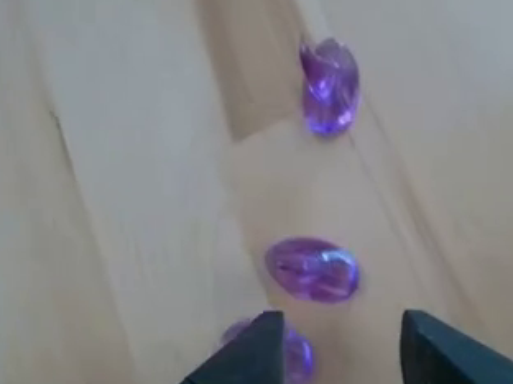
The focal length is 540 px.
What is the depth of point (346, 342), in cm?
12.8
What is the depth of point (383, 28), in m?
0.13
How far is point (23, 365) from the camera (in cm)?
16.0
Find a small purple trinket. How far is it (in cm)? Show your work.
Location: (328, 59)
Edge pixels: (303, 88), (359, 85)
Size in pixels = √((359 - 303)² + (88 - 85)²) = 56 px
Physical size ≈ 1.4 cm
Depth = focal length · physical size / size in pixels = 540 · 1.4 / 56 = 13.5 cm
